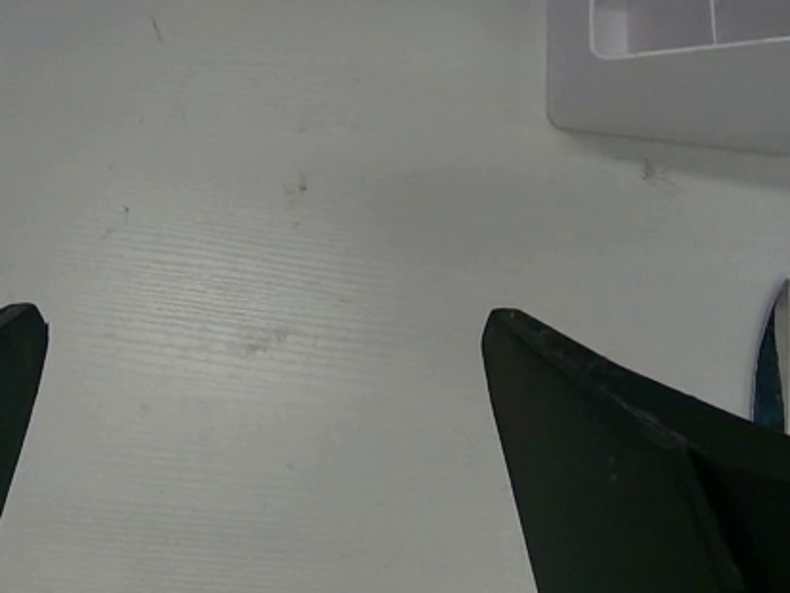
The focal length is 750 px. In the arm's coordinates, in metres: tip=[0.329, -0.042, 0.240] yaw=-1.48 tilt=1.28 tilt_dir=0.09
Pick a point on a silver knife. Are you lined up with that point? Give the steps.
Silver knife: pixel (771, 370)
Going straight down, the gripper lands at: (269, 454)
Gap right in the image ≈ 0.250 m
Gap up in the image ≈ 0.042 m
Image right, in the arm's axes = (cos(yaw), sin(yaw)) = (cos(-1.48), sin(-1.48)) = (0.091, -0.996)
Image up, in the arm's axes = (-sin(yaw), cos(yaw)) = (0.996, 0.091)
Move = gap right × image right + gap up × image up = 0.250 × (0.091, -0.996) + 0.042 × (0.996, 0.091) = (0.065, -0.245) m
Goal = tip + move = (0.329, -0.042) + (0.065, -0.245) = (0.394, -0.287) m
Length of the move = √(0.065² + (-0.245)²) = 0.253 m
Lined up (within 0.02 m)? 0.253 ≥ 0.02, so no
